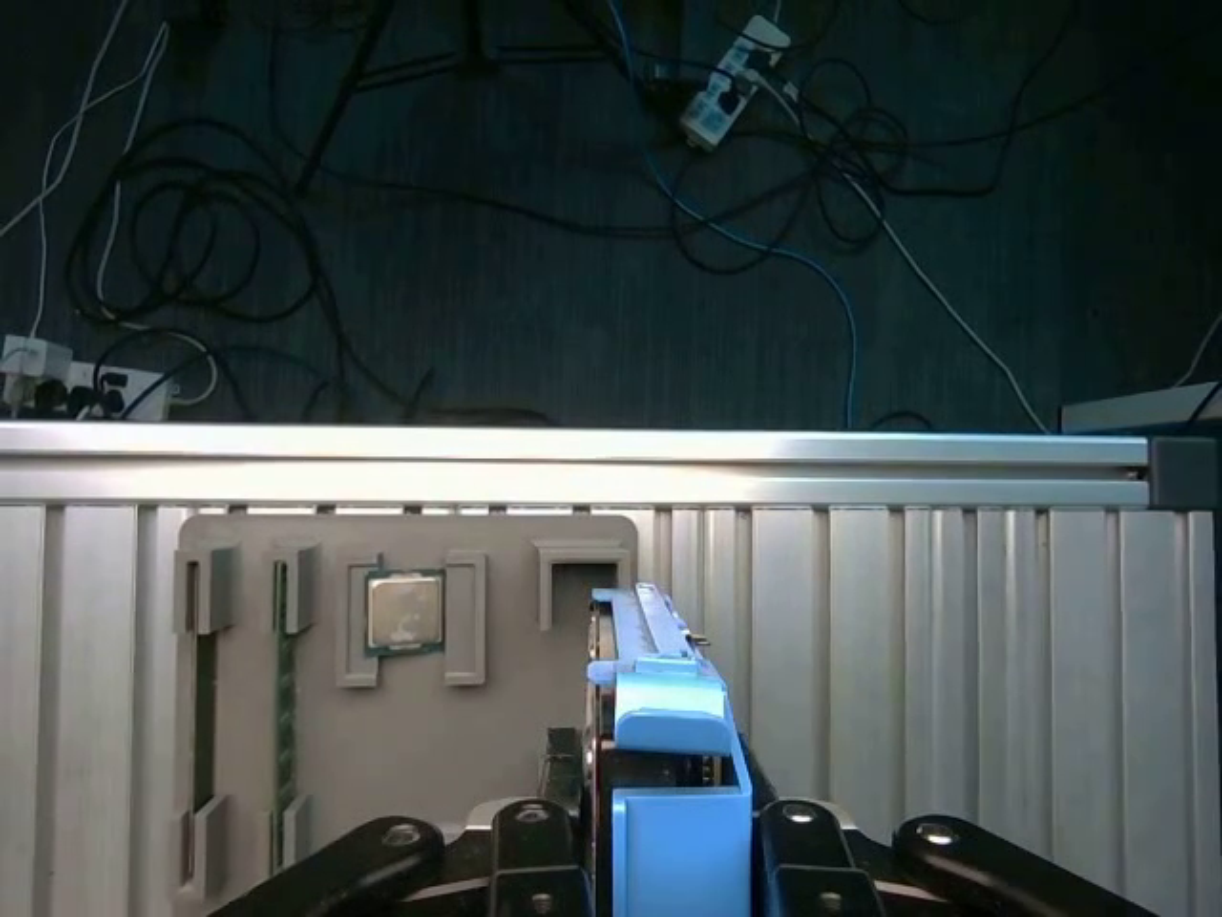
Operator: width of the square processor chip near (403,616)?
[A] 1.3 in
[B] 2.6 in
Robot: A
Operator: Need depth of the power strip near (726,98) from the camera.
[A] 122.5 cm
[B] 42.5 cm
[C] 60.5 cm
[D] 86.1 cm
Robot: A
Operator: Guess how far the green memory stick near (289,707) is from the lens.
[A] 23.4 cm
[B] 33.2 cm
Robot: B
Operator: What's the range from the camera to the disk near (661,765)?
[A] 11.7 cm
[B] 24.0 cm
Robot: A
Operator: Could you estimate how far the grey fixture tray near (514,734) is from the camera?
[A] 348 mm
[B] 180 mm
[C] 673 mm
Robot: A
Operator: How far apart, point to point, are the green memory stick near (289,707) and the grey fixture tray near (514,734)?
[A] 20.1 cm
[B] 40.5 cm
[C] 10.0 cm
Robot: C
